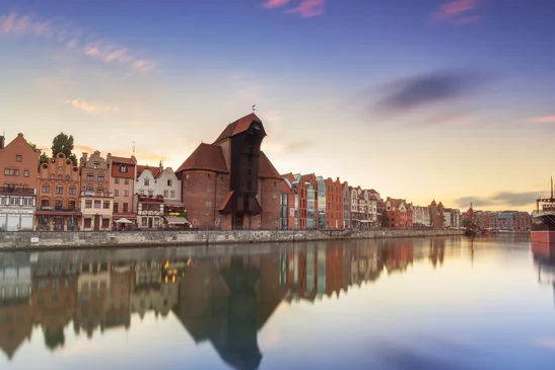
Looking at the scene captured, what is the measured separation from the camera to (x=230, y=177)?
62312mm

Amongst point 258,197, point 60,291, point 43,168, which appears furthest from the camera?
point 258,197

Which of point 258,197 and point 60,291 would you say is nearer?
point 60,291

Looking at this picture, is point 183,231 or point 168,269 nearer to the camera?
point 168,269

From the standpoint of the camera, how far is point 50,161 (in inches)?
1938

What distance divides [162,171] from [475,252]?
156 ft

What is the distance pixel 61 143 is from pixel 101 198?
17508 mm

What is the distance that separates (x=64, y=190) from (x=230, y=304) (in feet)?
136

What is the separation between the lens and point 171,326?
14.2 meters

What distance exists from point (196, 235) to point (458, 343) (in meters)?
43.0

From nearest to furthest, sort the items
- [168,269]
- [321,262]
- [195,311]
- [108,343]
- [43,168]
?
[108,343], [195,311], [168,269], [321,262], [43,168]

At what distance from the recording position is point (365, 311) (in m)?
17.4

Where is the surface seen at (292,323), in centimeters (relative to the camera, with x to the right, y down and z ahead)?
(59, 544, 1500)

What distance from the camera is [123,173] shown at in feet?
182

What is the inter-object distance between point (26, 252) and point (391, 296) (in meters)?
35.0

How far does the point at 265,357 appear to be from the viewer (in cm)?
1138

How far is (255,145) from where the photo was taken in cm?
6347

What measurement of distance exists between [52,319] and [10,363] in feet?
13.8

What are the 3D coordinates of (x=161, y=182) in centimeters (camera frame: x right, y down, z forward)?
(-1783, -31, 5870)

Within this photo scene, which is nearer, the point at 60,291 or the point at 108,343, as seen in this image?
the point at 108,343

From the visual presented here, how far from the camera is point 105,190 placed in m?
52.2

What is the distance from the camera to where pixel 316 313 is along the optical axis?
55.1ft

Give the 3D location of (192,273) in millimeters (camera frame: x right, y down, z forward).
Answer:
(-6005, 6212, 26860)
